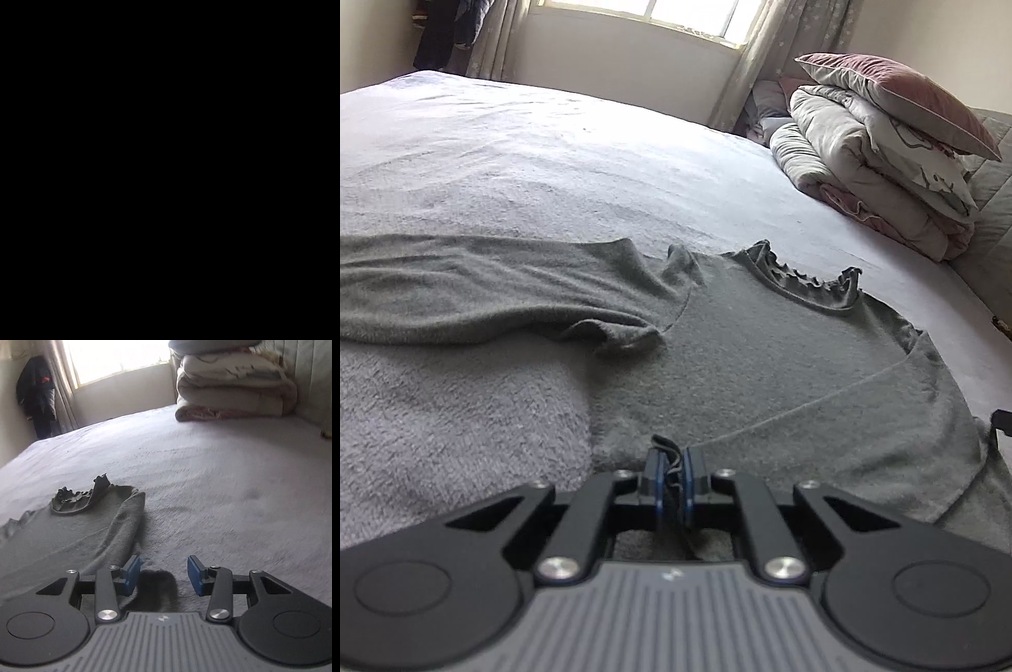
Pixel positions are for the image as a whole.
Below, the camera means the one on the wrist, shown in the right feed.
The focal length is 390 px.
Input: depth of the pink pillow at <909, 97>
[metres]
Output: Looks like 0.609 metres.
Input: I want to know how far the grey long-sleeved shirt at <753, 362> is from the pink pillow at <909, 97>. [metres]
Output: Best guess: 0.800 metres.
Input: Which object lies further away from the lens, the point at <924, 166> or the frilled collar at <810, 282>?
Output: The point at <924, 166> is further away.
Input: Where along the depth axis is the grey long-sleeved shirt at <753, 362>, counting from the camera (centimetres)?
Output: Its depth is about 25.6 centimetres.
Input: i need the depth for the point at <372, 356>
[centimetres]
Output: Its depth is about 15.9 centimetres.
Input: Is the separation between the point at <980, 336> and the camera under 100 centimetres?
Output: yes
